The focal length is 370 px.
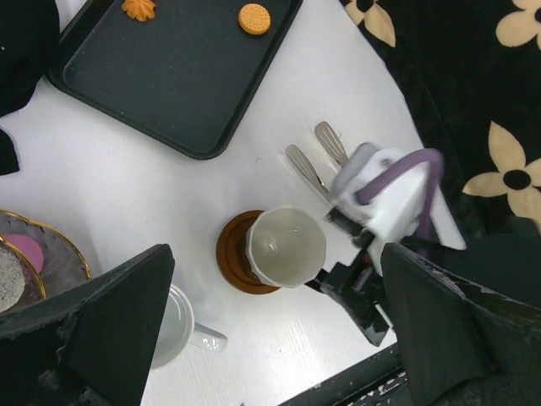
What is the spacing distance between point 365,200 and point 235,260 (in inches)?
11.24

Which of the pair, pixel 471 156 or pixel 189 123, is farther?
pixel 471 156

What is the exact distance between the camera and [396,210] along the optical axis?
206 millimetres

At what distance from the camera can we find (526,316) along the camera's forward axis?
7.3 centimetres

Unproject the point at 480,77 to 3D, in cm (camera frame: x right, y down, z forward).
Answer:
(29.3, -17.5, 49.8)

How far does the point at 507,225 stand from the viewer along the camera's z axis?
20.75 inches

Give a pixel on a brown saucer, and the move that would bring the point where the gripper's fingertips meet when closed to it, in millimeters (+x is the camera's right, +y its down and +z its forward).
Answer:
(232, 255), offset (-50, 47, 314)

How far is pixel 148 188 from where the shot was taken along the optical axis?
0.463 m

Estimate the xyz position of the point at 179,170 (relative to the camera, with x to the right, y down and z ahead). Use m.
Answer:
(-0.118, -0.042, 0.478)

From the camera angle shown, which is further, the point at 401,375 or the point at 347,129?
the point at 347,129

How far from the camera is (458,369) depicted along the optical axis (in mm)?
84

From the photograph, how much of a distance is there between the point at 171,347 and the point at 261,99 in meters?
0.348

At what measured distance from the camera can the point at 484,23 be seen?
0.476m

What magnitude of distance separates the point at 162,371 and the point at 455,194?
491mm

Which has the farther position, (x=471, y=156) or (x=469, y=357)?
(x=471, y=156)

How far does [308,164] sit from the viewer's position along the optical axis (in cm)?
52.6

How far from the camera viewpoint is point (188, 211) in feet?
1.542

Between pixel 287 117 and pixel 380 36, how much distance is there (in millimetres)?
219
